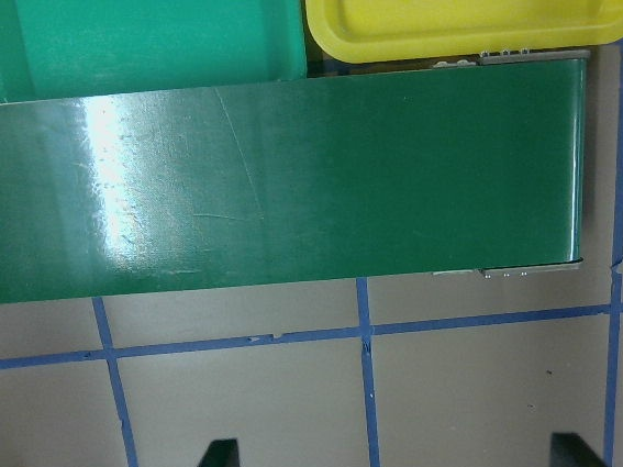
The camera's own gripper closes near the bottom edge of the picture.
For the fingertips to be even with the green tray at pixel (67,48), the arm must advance 11.0 in.
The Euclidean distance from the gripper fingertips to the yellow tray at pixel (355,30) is 14.0 in.
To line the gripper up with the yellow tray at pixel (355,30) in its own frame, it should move 0.5 in to the left and 8.6 in up.
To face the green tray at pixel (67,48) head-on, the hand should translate 9.8 in to the left and 8.0 in up.
